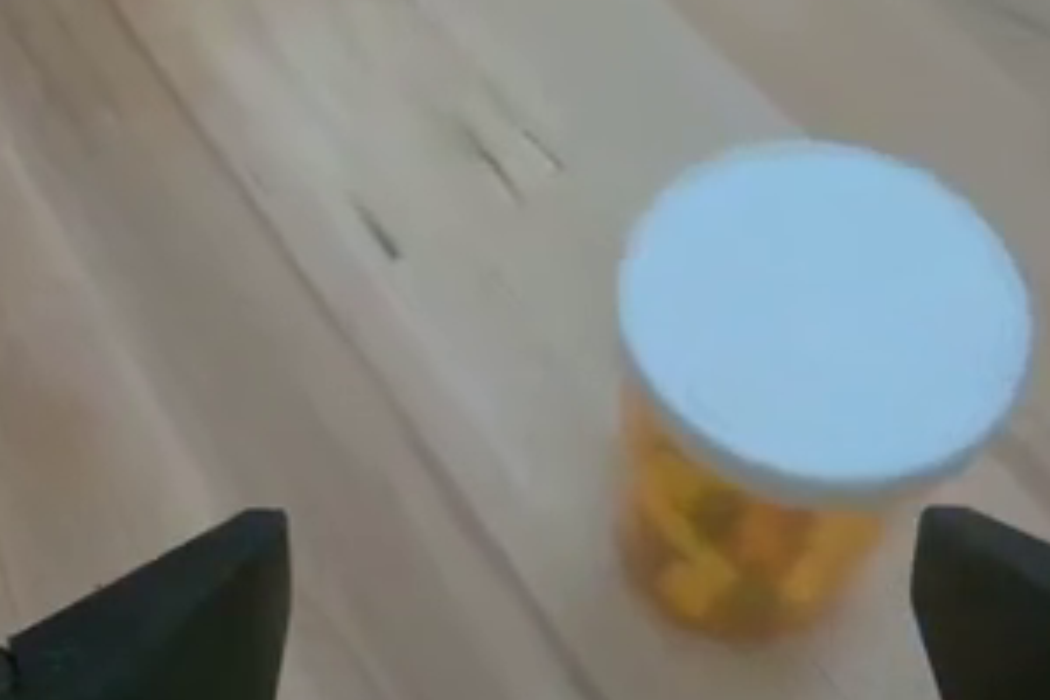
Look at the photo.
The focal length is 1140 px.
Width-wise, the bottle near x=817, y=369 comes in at 4.2 cm.
